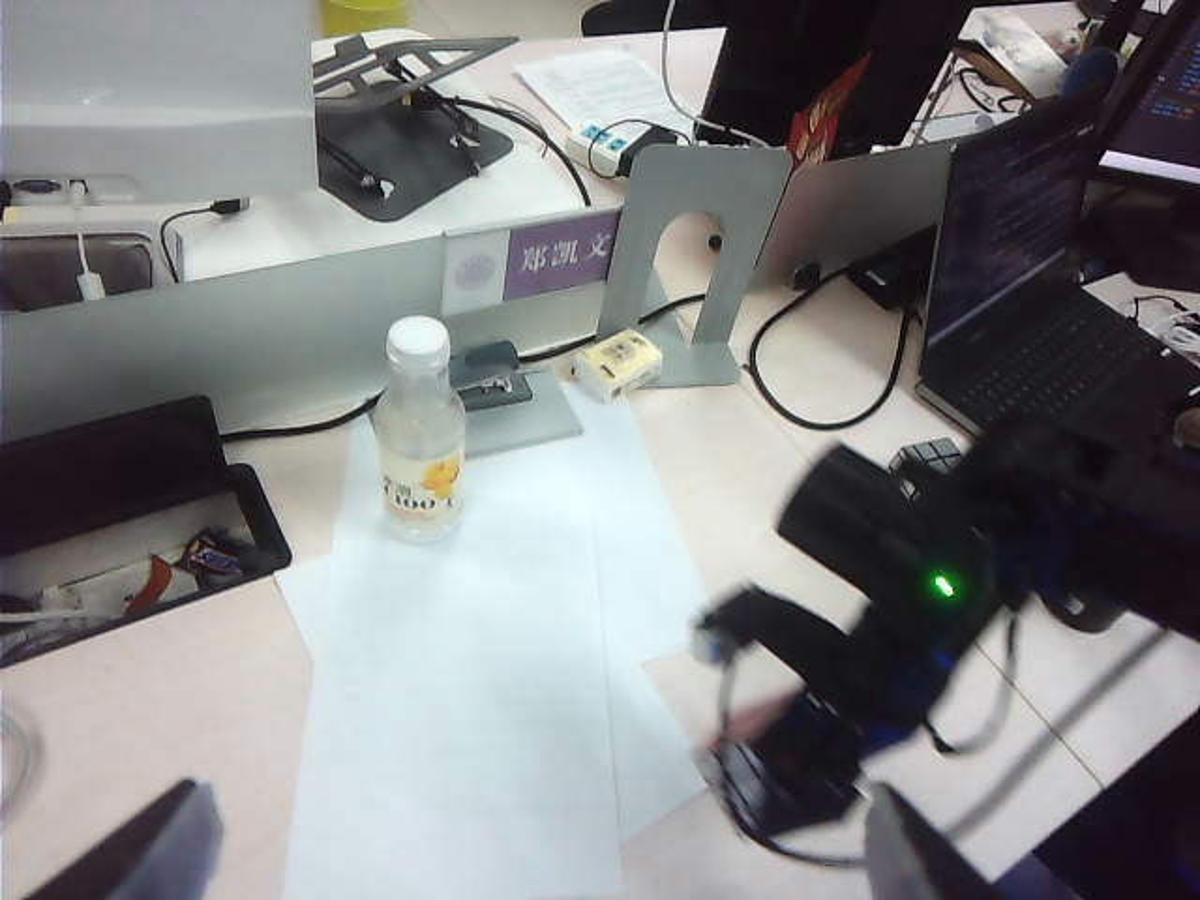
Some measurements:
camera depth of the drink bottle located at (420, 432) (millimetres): 609
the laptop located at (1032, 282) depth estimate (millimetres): 1056
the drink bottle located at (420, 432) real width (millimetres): 67
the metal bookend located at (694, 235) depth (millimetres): 1069
